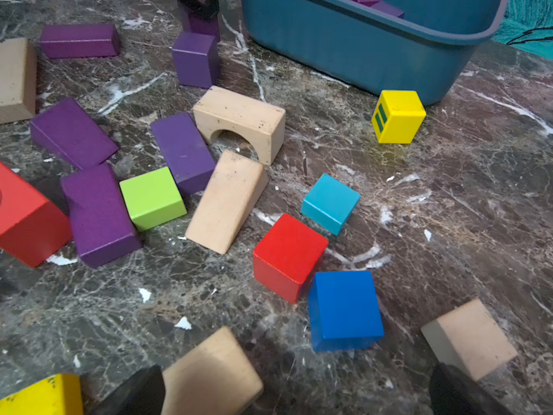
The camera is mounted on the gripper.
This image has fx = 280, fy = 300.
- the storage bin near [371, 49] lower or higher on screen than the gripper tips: higher
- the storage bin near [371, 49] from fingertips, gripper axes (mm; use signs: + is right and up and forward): [63, 108, 203]
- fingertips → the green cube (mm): 133
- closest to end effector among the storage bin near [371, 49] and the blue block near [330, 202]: blue block
